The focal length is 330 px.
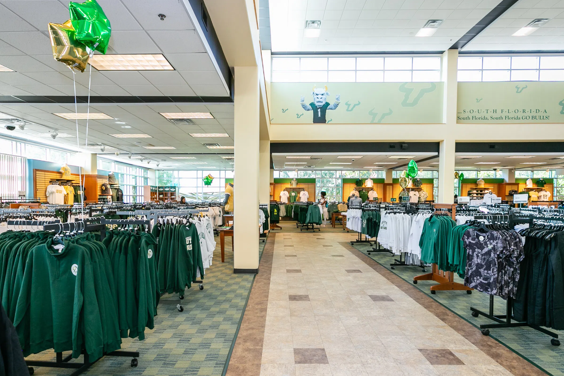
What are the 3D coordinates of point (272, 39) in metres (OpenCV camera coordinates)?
(-0.37, -5.37, 11.90)

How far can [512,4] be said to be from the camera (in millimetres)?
9618

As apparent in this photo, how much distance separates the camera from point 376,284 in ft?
18.7

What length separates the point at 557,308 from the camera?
327 cm

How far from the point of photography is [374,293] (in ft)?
17.0

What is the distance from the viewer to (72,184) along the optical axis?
14543 millimetres

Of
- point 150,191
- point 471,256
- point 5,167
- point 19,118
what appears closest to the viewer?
point 471,256

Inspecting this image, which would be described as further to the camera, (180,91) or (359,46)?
(359,46)

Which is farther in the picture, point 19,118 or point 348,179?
point 348,179

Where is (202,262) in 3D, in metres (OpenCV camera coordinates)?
(-1.19, 1.11, 4.82)

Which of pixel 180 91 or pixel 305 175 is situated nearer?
pixel 180 91

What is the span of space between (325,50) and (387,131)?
13.1 feet

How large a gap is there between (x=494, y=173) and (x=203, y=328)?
28.0 meters

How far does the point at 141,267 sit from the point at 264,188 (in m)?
10.3

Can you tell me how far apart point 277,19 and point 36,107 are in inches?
285

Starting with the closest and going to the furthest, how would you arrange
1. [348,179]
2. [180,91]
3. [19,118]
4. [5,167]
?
[180,91], [19,118], [5,167], [348,179]

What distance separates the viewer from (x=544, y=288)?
3.40m

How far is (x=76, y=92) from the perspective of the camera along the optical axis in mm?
6753

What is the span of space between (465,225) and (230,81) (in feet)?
16.2

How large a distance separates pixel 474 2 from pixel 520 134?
549cm

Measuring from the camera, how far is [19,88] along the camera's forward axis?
251 inches

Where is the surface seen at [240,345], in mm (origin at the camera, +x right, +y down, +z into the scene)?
(-423, 1584, 3272)

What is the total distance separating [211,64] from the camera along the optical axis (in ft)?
17.1
